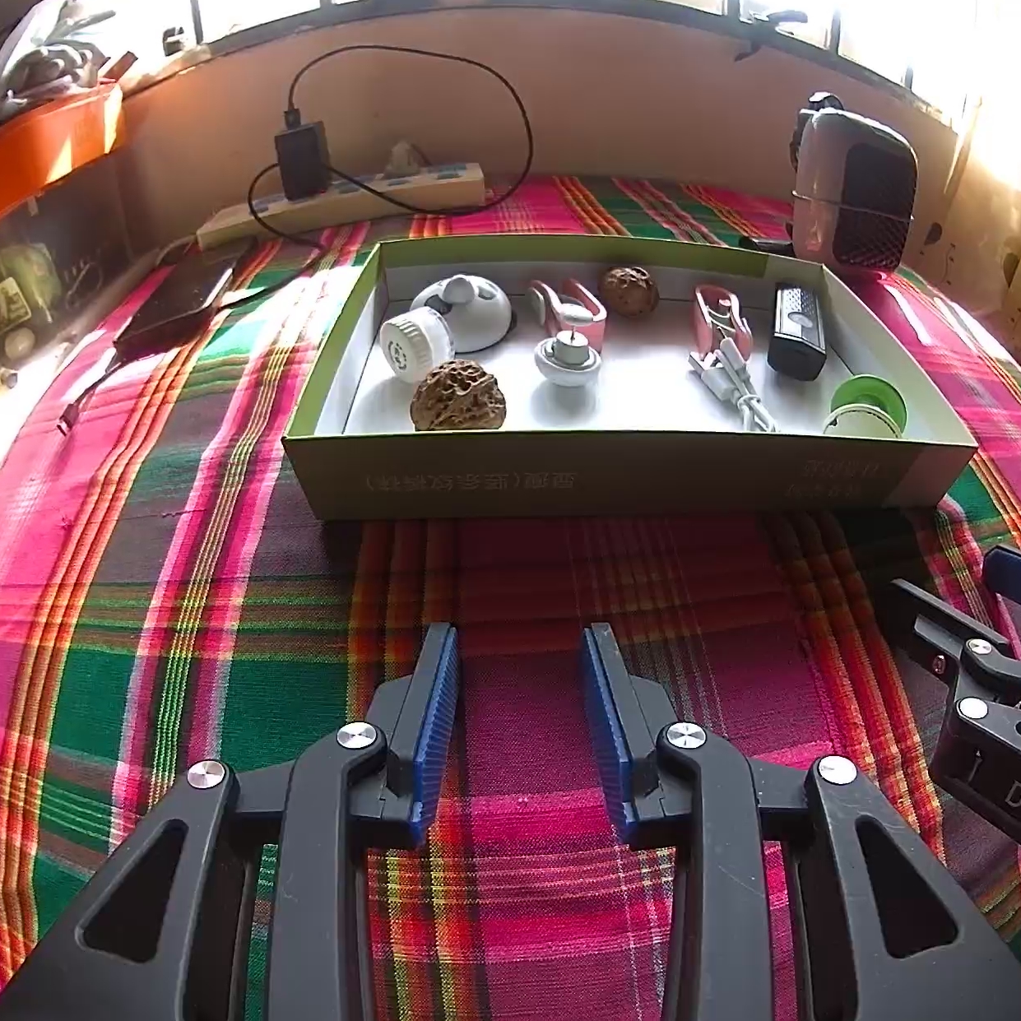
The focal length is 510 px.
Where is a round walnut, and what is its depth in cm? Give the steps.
Pixel: (461, 395)
Opposite edges: (414, 394), (503, 394)
Size in the image = 503 - 414 = 89 px
Real size ≈ 2.8 cm
Depth = focal length · real size / size in the image = 510 · 2.8 / 89 = 16.0 cm
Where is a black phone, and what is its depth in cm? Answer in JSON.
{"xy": [187, 299], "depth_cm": 25.2}
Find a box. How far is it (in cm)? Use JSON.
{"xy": [657, 443], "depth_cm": 13.0}
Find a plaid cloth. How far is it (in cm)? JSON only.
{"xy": [146, 606], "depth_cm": 13.3}
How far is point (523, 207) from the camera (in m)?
0.361
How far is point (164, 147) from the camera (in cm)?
33.2
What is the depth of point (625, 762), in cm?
7.4
